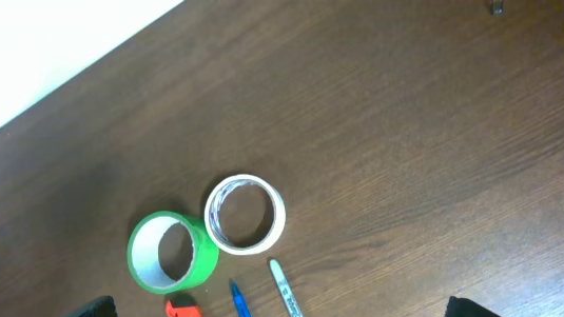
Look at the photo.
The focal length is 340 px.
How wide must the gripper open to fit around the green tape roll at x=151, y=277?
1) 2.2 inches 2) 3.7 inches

2)

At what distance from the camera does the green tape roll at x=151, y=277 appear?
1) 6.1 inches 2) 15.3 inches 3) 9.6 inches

2)

